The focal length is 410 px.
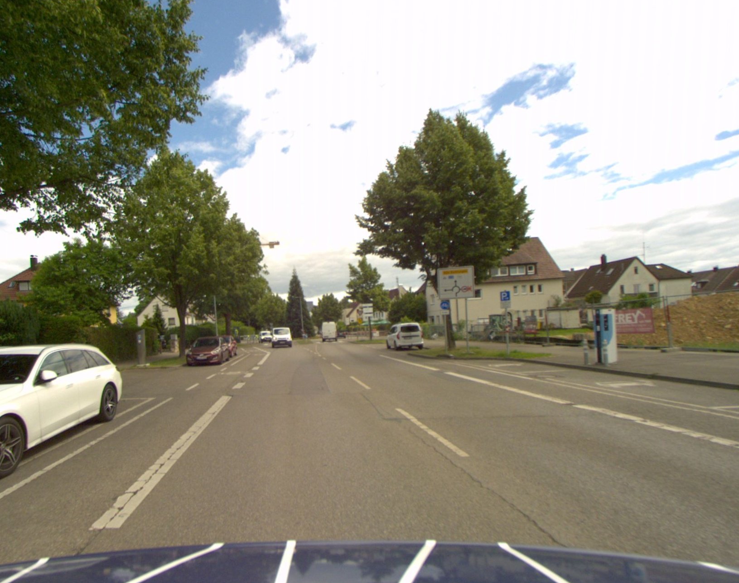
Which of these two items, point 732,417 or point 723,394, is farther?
point 723,394

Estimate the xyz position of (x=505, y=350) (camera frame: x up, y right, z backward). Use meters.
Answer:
(-3.01, 6.49, -22.01)

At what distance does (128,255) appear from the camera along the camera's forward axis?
67.6 ft

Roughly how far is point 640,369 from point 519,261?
45714mm

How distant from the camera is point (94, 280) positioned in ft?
62.2

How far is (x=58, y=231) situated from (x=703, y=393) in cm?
1410

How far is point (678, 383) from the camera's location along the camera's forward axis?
1110cm

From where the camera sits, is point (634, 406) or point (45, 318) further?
point (45, 318)

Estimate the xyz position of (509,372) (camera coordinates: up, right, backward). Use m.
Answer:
(-2.67, 4.32, -14.13)

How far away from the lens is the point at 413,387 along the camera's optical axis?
37.2ft

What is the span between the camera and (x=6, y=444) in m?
3.86

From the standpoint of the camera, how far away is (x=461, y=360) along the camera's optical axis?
62.1 feet

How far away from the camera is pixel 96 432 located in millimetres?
6321

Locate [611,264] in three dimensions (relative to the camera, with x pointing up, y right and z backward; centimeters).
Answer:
(328, 3214, -6508)

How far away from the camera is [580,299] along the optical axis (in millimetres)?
60951

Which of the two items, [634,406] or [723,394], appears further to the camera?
[723,394]

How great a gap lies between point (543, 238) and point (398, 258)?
42813 mm

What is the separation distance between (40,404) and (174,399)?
5.43m

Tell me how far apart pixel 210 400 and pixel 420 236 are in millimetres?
14806

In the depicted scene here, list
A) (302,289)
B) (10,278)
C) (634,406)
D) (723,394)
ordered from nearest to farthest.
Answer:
1. (634,406)
2. (723,394)
3. (10,278)
4. (302,289)

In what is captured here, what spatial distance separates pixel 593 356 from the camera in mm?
17217

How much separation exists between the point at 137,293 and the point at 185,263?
3.07 m

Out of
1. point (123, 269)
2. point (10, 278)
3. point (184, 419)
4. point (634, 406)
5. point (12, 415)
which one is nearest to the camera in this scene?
point (12, 415)
